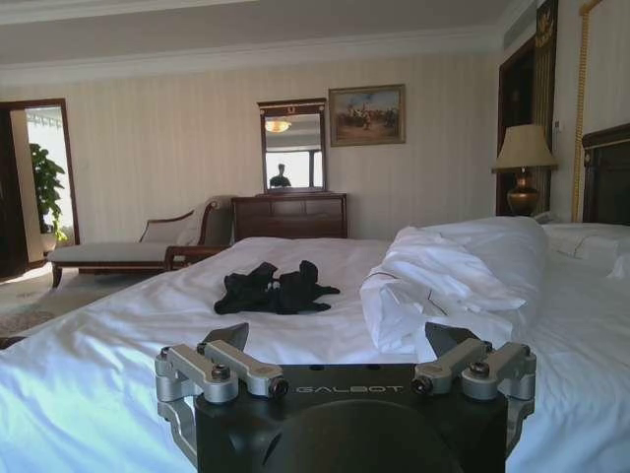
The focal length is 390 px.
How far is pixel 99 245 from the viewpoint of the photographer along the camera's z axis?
3.977 m

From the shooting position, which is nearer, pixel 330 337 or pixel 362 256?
pixel 330 337

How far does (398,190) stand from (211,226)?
1.932m

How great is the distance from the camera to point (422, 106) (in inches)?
154.67

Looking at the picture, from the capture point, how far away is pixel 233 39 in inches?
151.41

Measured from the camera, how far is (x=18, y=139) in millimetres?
4602

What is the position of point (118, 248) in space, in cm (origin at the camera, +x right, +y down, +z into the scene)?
(-195.8, 7.7, 384.3)

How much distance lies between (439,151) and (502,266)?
324.5 centimetres

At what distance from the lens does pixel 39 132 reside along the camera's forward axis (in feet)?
15.006

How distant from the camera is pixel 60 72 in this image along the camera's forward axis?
4310mm

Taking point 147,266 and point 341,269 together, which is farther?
point 147,266

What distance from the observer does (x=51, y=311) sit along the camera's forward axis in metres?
3.055

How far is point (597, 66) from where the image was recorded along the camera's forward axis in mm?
2229

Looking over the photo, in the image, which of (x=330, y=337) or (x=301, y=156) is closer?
(x=330, y=337)

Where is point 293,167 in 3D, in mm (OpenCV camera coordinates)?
(-232, -787, 4134)

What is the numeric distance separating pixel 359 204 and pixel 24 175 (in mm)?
4081

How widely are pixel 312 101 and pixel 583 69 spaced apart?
236.3cm

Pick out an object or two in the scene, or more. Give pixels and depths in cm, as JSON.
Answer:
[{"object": "T-shirt", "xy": [274, 290], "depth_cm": 103.6}]
